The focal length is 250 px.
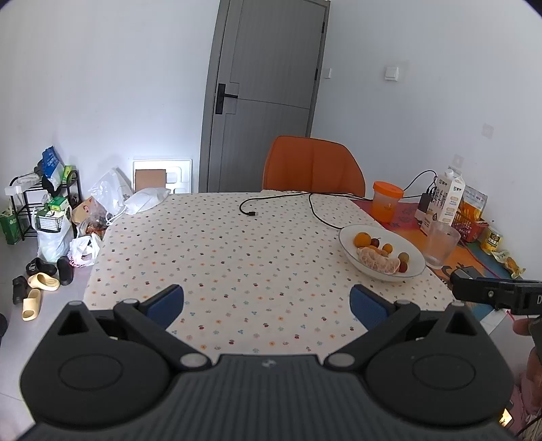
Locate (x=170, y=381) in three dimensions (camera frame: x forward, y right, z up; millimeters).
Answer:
(50, -24, -38)

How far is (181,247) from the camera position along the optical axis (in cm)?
46.6

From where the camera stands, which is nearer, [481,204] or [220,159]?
[481,204]

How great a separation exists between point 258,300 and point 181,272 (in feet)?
0.457

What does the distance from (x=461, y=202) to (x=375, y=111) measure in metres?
0.765

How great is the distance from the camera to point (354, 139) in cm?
147.8

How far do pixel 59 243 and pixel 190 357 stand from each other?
5.937ft

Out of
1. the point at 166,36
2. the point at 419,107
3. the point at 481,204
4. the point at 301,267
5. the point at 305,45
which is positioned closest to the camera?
the point at 301,267

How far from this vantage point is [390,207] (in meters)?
0.704

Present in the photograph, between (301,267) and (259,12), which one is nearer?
(301,267)

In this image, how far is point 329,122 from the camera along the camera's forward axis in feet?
5.691

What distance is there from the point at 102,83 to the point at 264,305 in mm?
1869

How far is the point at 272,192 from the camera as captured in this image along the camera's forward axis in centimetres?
80.8

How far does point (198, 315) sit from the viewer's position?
32.9 centimetres

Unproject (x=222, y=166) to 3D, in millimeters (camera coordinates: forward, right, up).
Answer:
(1905, -351, 465)

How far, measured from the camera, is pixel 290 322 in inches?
13.41

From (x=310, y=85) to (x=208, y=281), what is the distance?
191.9 centimetres

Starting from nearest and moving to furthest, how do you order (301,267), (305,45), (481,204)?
(301,267) → (481,204) → (305,45)

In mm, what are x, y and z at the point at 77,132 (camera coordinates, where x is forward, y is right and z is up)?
(1375, -1414, 700)

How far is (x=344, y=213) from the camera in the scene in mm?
731

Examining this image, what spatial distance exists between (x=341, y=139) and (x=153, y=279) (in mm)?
1567

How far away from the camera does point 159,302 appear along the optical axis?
107 millimetres

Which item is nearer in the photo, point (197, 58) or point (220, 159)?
point (197, 58)
